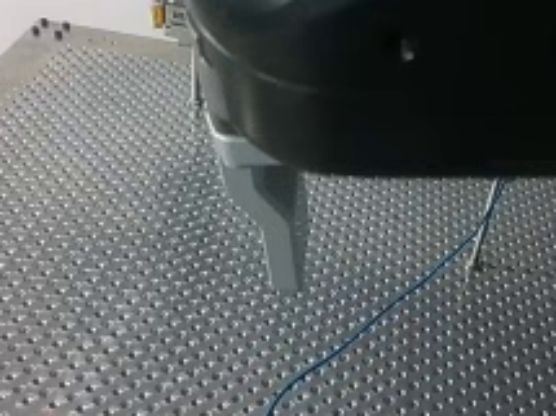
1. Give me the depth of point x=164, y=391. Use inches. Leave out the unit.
24.5
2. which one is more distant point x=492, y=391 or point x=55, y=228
point x=55, y=228
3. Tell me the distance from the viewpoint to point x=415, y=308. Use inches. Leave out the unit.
28.3
